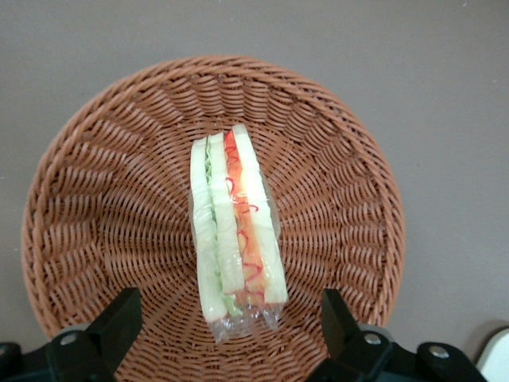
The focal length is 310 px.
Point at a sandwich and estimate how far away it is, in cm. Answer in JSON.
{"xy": [235, 230], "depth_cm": 17.9}
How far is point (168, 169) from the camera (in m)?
0.269
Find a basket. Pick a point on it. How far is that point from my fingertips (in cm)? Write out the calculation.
Where the fingertips would meet: pixel (233, 294), depth ~ 16.3 cm
Basket: pixel (87, 208), depth ~ 26.2 cm
Forward = object depth - fingertip depth = 26.2 - 16.3 = 9.9 cm
Right of the fingertips ~ -13.2 cm
Down from the fingertips ~ -4.1 cm
Total distance = sqrt(forward**2 + right**2 + down**2) = sqrt(9.9**2 + (-13.2)**2 + (-4.1)**2) = 17.0 cm
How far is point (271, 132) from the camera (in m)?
0.276
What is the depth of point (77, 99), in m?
0.275
